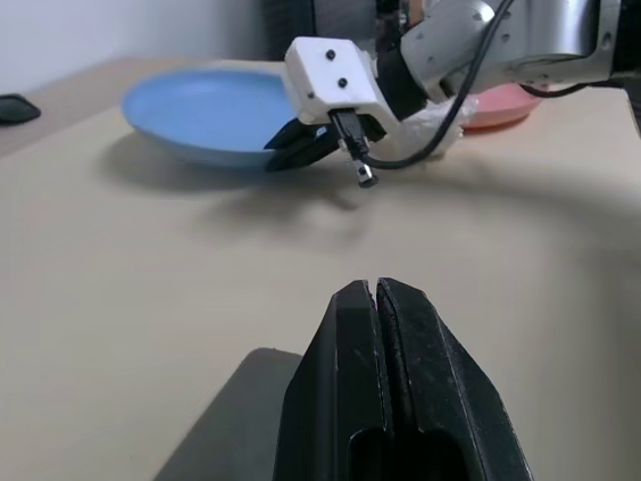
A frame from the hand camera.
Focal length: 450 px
The estimated depth of pixel <231, 218> from the camera is 33.1 centimetres.
Along the camera's viewing axis, pixel <340, 321> is 7.5 centimetres out.
The distance between the lens and pixel <292, 412> is 6.3 centimetres.
Between pixel <292, 412> and pixel <231, 218>, the distance is 27.7 centimetres.
